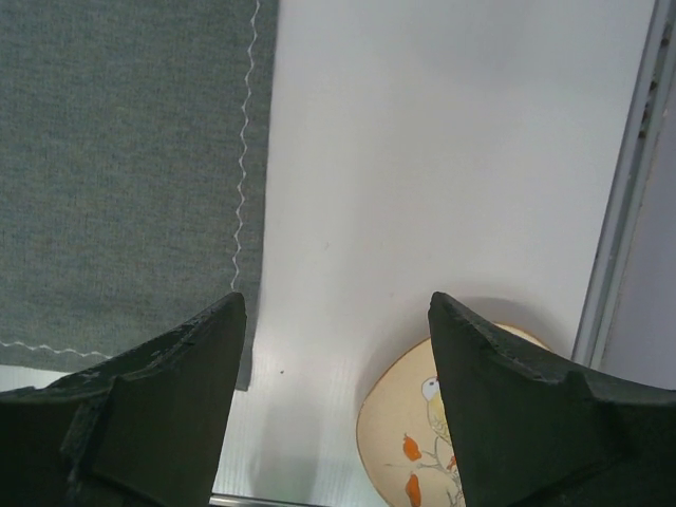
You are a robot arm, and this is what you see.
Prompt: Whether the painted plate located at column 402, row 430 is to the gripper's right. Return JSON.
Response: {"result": true}

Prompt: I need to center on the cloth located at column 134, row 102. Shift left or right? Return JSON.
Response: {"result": "left"}

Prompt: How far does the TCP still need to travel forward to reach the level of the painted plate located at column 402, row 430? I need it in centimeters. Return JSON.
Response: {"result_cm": 2.8}

